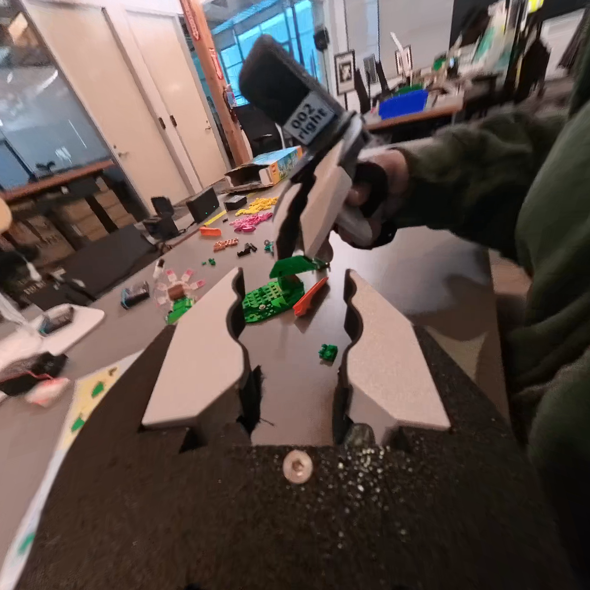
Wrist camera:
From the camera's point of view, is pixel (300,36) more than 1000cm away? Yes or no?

no

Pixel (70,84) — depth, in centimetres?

Somewhere near 295.4cm.

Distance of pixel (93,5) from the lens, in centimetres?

Estimated at 306.5cm.

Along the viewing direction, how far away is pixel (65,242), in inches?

It's 127.2in away.

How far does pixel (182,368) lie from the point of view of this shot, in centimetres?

Estimated at 7.5cm.

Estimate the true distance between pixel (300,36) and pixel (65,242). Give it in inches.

I'd say 220.0in.

